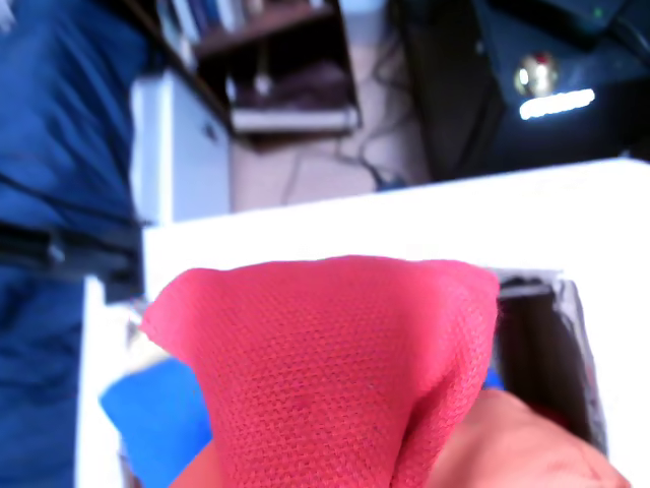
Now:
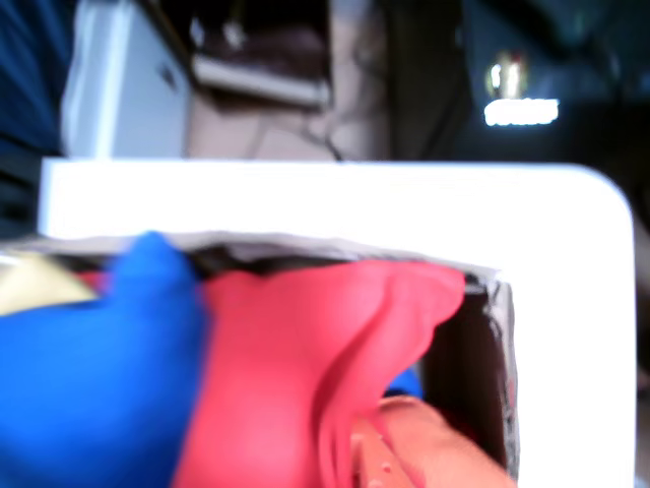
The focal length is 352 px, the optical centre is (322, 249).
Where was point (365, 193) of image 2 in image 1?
[417, 213]
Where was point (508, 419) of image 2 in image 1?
[591, 401]
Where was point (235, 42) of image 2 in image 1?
[265, 90]
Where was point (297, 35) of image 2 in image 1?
[320, 70]
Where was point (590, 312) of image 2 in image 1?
out of view
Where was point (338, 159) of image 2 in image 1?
[376, 175]
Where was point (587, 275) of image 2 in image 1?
[649, 255]
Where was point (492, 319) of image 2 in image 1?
[562, 314]
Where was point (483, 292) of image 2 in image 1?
[550, 291]
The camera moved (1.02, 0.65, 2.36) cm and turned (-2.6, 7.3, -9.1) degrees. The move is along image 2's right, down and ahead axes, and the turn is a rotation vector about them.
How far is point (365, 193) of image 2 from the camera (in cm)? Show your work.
Same point in image 1: (417, 213)
Lens distortion: small
Corrected for the turn = (417, 213) rotated by (2.6, -7.3, 9.1) degrees = (376, 210)
Parallax in y = 210 − 193 = 17 px
Pixels from centre = 210 − 249 = -39 px
Depth = (focal length × move down − pixels from centre × move ahead) ÷ parallax = (352 × 0.65 − (-39) × 2.36) ÷ 17 = (228.8 − (-92.04)) ÷ 17 = 320.84 ÷ 17 = 18.9 cm
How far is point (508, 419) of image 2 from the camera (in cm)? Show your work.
Same point in image 1: (591, 401)
Lens distortion: small
Corrected for the turn = (591, 401) rotated by (2.6, -7.3, 9.1) degrees = (499, 405)
Parallax in y = 405 − 419 = -14 px
Pixels from centre = 405 − 249 = 156 px
Depth = (focal length × move down − pixels from centre × move ahead) ÷ parallax = (352 × 0.65 − 156 × 2.36) ÷ (-14) = (228.8 − 368.16) ÷ (-14) = -139.36 ÷ (-14) = 10.0 cm
